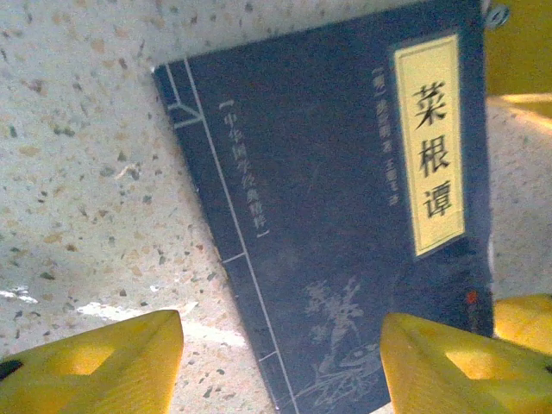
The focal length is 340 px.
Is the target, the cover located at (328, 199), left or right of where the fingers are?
Right
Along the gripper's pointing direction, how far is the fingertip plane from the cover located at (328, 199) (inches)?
2.0 inches
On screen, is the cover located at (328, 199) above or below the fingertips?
Above
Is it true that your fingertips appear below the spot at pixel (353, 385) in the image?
No
